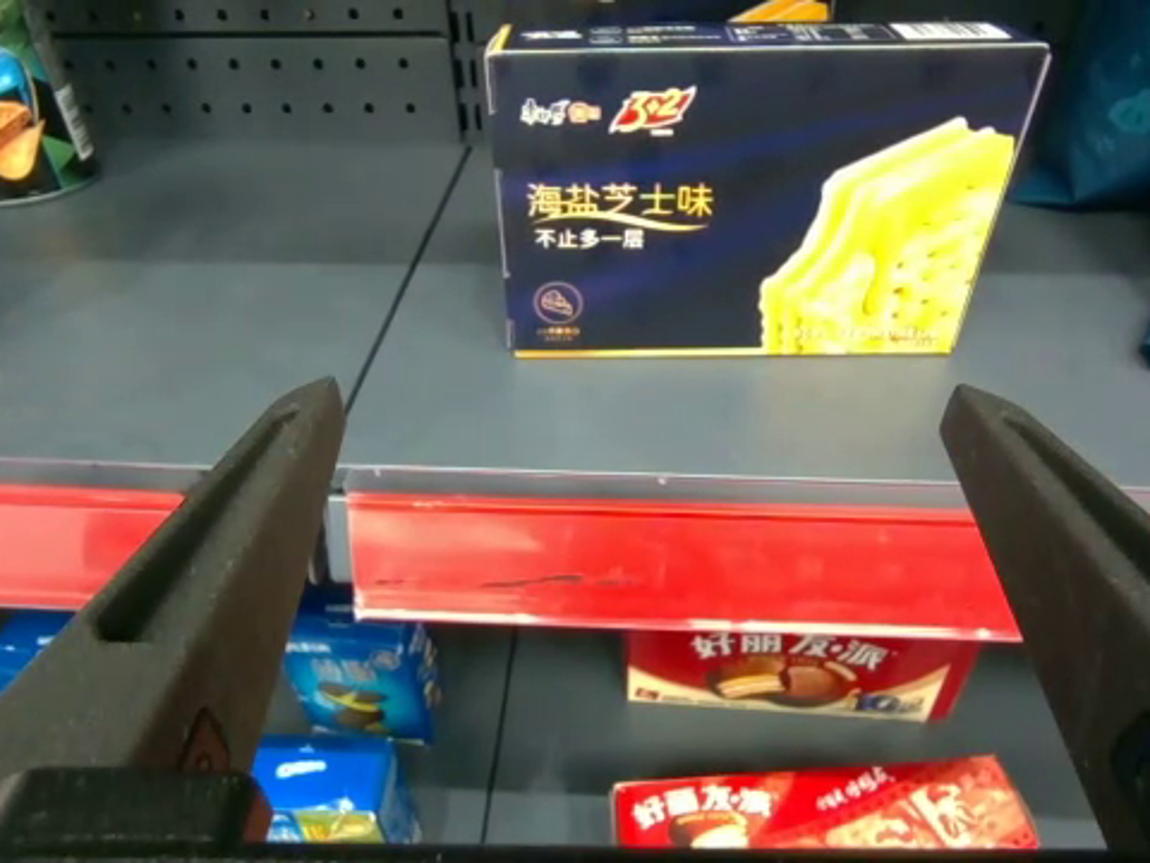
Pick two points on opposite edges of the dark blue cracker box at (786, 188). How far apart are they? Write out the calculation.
True size ≈ 17.0 cm
Endpoints: (500, 191), (1003, 187)
Apparent size = √((1003 − 500)² + (191 − 187)²) = 503 px
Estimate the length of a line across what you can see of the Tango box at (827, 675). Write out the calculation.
True size ≈ 25.5 cm
Endpoints: (629, 665), (962, 682)
Apparent size = √((962 − 629)² + (682 − 665)²) = 333 px
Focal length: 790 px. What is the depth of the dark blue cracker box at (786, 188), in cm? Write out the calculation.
Distance = focal length × true size ÷ apparent size = 790 × 17.0 ÷ 503 = 26.7 cm
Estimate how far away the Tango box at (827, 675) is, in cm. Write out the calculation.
Distance = focal length × true size ÷ apparent size = 790 × 25.5 ÷ 333 = 60.5 cm
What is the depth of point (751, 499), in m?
0.245
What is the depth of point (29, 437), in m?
0.259
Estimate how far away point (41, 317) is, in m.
0.317
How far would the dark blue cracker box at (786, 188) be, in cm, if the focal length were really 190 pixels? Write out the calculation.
Distance = focal length × true size ÷ apparent size = 190 × 17.0 ÷ 503 = 6.4 cm
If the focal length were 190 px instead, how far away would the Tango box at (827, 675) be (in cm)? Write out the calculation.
Distance = focal length × true size ÷ apparent size = 190 × 25.5 ÷ 333 = 14.5 cm
